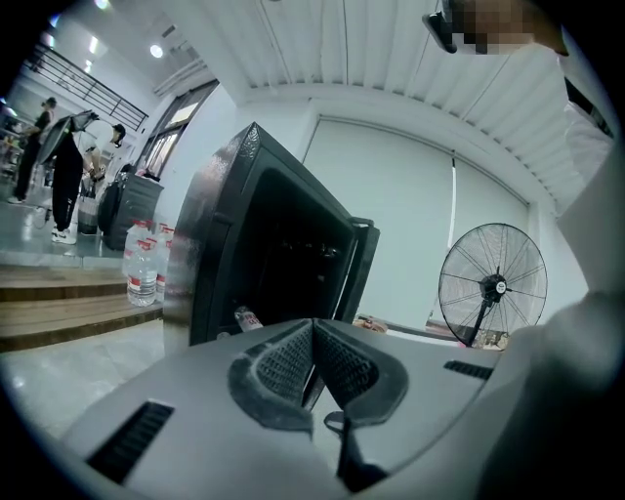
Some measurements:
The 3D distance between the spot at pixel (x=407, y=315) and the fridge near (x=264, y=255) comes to 1.71 m.
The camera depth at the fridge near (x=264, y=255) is 0.58 m.
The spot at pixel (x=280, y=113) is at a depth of 1.62 m.
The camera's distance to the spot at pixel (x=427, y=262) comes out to 1.44 m.
